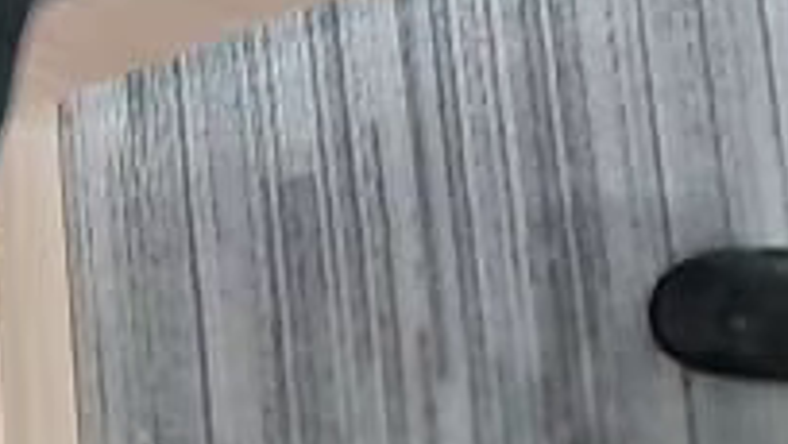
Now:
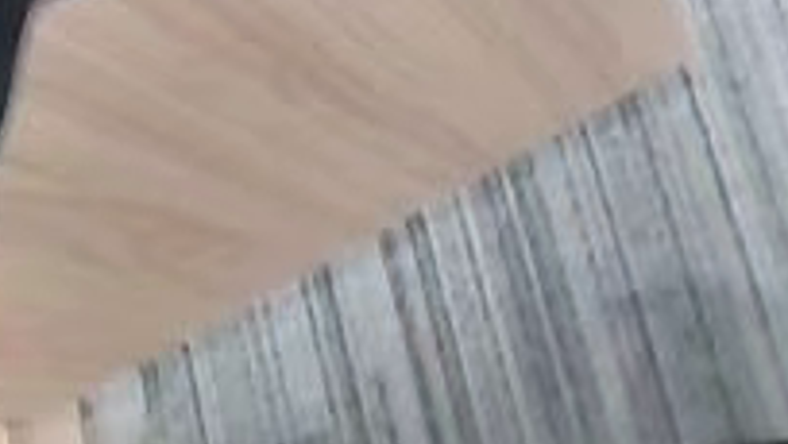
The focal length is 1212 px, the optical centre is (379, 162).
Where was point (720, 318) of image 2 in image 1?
[732, 118]
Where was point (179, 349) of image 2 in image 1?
[170, 66]
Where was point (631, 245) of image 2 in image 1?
[654, 30]
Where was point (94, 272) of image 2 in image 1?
out of view
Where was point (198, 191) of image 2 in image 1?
out of view
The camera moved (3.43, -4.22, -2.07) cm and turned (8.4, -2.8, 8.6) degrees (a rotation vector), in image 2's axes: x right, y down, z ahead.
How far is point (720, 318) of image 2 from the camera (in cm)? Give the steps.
In image 1: (732, 118)
Lens distortion: small
Without the rotation = (732, 118) rotated by (-8.4, 2.8, -8.6) degrees = (801, 238)
Disparity in x = 801 - 720 = 81 px
Pixels from centre = 801 - 379 = 422 px
Depth = (focal length · move right - pixels from centre · move ahead) / disparity = (1212 · 3.43 - 422 · (-2.07)) / 81 = (4157.16 - (-873.54)) / 81 = 5030.7 / 81 = 62.1 cm
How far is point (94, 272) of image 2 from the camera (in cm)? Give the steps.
In image 1: out of view, so can't triangulate
Estimated depth ≈ 56.4 cm
